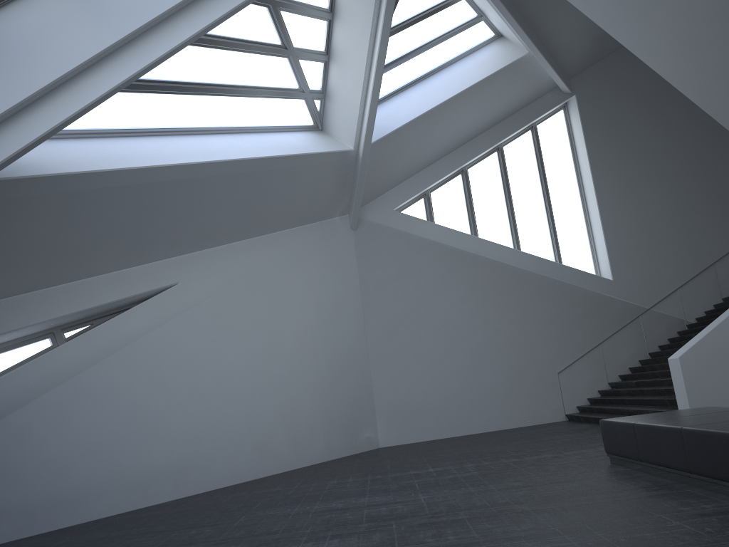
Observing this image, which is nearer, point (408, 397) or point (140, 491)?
point (140, 491)

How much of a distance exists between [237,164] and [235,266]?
2.16 m

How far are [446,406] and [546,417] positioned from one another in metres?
2.85

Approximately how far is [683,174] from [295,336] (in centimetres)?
1382

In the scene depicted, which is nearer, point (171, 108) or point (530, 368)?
point (171, 108)

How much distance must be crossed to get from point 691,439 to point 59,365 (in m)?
8.12

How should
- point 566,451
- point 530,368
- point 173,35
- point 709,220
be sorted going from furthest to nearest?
point 709,220 → point 530,368 → point 566,451 → point 173,35

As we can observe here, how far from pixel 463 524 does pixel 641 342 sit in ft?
46.7

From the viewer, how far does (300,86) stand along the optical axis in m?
13.6

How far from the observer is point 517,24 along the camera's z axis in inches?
601

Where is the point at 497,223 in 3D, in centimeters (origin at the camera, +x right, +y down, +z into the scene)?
(390, -145, 1846)

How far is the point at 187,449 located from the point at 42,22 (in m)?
6.77

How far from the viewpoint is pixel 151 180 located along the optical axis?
1001 centimetres

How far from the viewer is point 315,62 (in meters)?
13.6

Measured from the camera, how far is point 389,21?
1244 cm

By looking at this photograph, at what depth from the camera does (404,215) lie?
17083 mm

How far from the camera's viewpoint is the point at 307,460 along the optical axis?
13.2 m

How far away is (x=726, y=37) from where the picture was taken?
394 inches

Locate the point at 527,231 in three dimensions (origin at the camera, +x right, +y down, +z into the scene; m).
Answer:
(4.81, -1.23, 18.66)

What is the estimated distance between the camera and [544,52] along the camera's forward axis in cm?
1712

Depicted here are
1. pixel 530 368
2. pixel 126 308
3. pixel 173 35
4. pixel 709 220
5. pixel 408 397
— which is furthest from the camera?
pixel 709 220

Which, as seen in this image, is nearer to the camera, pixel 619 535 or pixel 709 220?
pixel 619 535

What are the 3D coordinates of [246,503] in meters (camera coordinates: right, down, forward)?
(-1.64, 3.20, 8.80)
